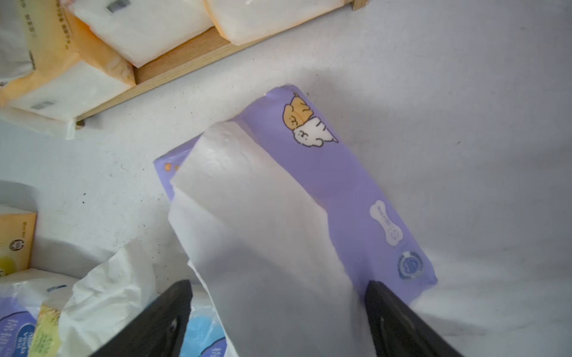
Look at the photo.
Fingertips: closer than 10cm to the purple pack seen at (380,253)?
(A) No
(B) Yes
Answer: B
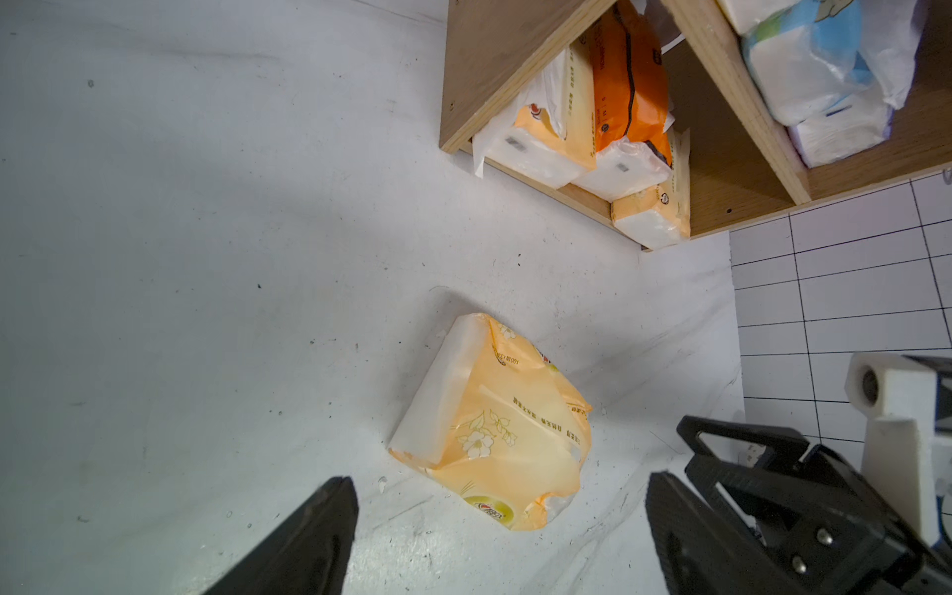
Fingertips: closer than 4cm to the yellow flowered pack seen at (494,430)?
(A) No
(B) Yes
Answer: A
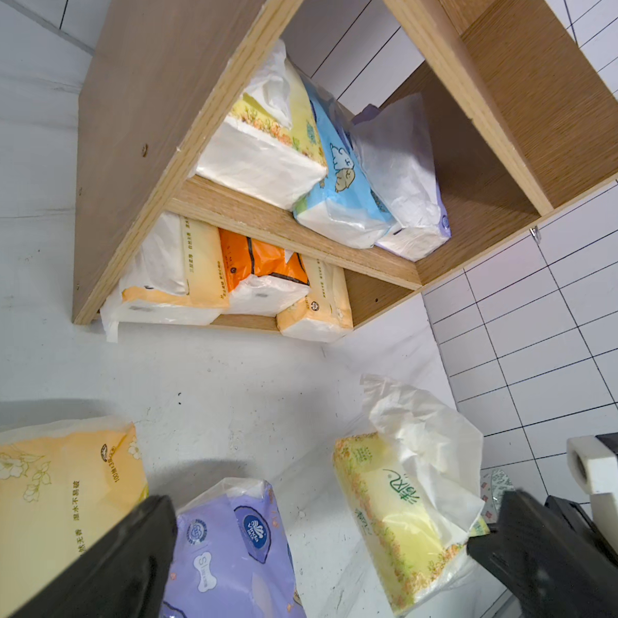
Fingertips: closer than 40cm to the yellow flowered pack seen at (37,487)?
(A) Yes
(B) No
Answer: A
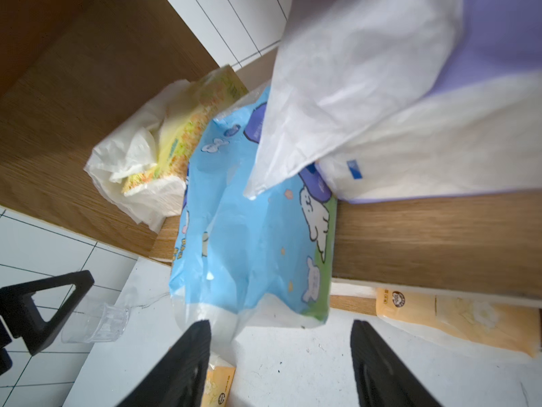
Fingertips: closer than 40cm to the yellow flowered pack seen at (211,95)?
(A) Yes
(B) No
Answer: A
